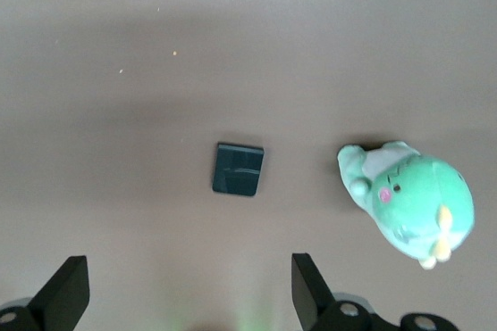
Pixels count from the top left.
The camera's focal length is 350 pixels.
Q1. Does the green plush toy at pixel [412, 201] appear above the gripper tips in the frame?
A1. Yes.

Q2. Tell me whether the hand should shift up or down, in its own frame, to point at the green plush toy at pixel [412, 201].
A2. Down.

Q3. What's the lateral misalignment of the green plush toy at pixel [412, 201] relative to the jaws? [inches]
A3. 9.0 in to the right.

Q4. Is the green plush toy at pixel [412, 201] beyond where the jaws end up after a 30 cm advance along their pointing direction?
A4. No.

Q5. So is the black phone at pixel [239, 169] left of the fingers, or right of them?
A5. Right.

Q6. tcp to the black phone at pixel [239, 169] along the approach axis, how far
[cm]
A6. Approximately 37.6 cm.

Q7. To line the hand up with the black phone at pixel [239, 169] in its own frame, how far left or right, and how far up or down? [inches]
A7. 2.2 in to the right, 1.5 in down.

